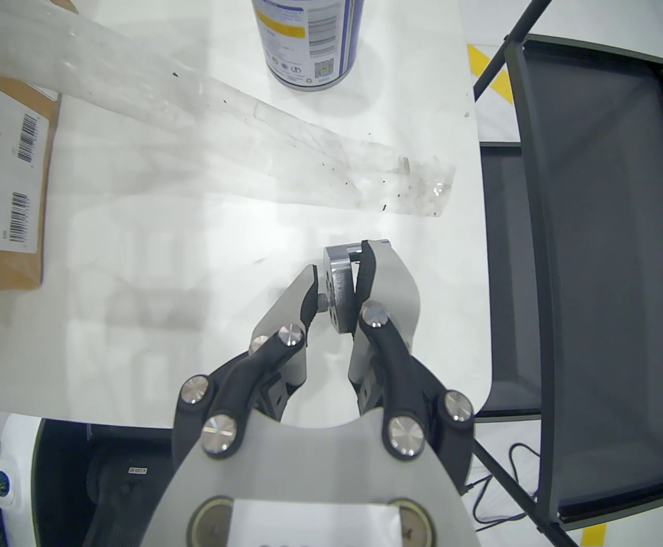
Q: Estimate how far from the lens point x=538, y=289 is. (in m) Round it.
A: Approximately 0.36 m.
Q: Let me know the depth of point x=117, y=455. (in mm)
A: Approximately 479 mm.
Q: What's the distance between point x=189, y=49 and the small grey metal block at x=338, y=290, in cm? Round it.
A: Approximately 21 cm.
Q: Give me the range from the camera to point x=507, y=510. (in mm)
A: Approximately 698 mm.
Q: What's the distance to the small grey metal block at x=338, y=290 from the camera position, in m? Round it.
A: Approximately 0.12 m.
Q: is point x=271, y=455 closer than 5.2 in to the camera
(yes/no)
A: Yes.
